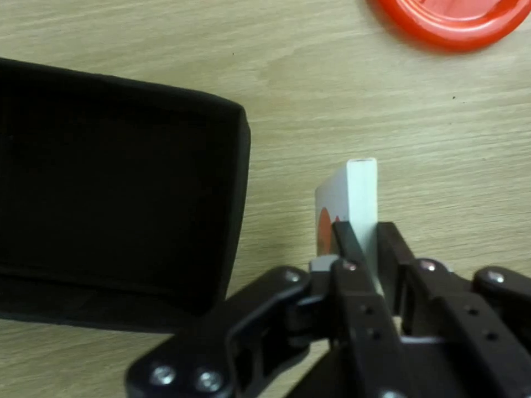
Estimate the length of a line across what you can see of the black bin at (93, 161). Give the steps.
Physical size ~ 13.8 cm
Edge pixels: (72, 324), (98, 75)
Size in pixels = sqrt((98 - 72)**2 + (324 - 75)**2) = 250 px
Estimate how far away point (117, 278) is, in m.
0.29
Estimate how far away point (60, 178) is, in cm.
28.4
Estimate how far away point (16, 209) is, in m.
0.28
